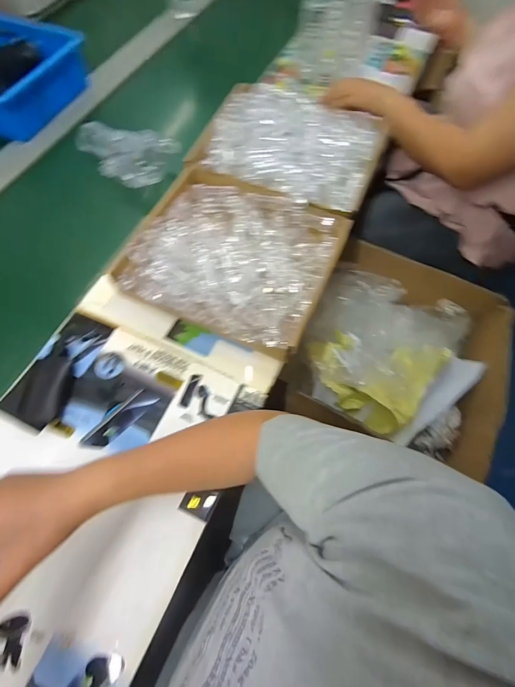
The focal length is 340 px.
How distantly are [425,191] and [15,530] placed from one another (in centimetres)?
94.1

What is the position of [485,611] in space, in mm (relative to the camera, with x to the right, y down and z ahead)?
(104, 123, 154)

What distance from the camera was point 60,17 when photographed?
40.79 inches

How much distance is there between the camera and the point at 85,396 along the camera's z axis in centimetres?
48.4

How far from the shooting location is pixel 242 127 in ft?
2.072

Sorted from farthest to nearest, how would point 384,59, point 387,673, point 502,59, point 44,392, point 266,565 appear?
1. point 384,59
2. point 502,59
3. point 44,392
4. point 266,565
5. point 387,673

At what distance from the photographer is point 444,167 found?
0.692 meters

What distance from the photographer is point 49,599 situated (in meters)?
0.377

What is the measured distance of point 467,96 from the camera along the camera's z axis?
26.77 inches

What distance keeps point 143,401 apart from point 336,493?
1.063 feet

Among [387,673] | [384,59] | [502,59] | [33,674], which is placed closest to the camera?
[387,673]

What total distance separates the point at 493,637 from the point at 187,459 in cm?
26.1

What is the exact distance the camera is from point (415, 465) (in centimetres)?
23.2

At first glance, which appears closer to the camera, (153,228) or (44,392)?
(44,392)

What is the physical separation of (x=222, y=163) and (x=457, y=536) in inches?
25.08

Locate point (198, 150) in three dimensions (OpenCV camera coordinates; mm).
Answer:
(-114, -369, 643)

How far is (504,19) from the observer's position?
643 mm

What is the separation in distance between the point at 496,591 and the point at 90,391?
484 mm

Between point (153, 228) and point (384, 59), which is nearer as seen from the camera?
point (153, 228)

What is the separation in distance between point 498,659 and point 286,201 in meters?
0.582

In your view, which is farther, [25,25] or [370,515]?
[25,25]

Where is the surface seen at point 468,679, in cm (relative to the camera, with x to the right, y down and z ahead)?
(9.3, 14.8, 14.8)

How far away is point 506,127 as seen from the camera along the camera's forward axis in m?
0.593
